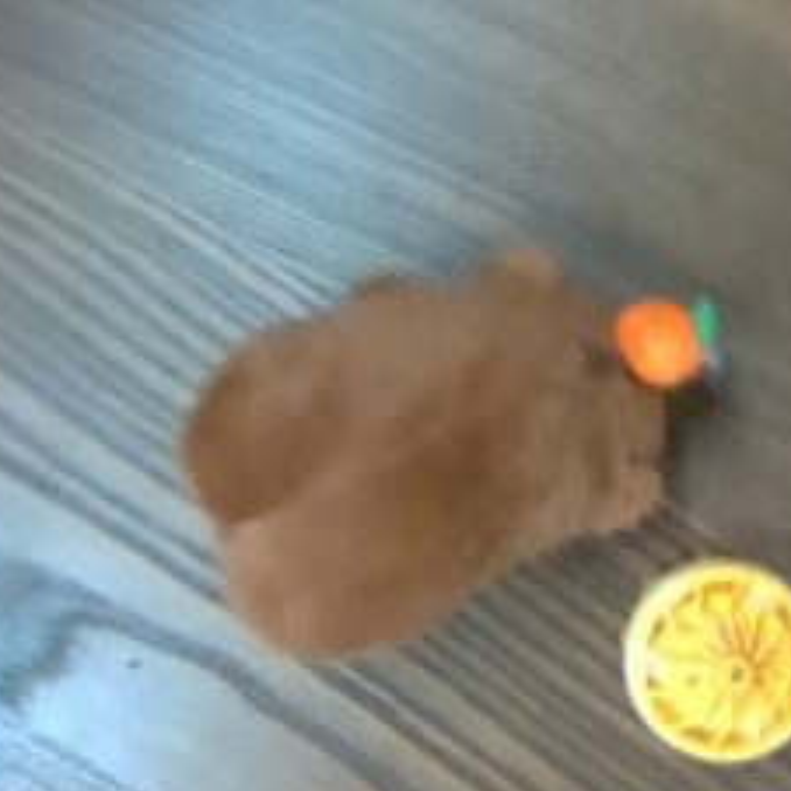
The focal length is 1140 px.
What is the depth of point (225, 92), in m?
0.32
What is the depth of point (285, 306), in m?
0.32
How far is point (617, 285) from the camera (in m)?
0.32
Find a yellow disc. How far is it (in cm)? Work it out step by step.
Pixel: (722, 635)
Opposite edges: (724, 561), (724, 761)
Span in the image = 761 - 561 = 200 px
Actual span ≈ 5.1 cm
Depth = focal length · actual span / span in the image = 1140 · 5.1 / 200 = 29.1 cm
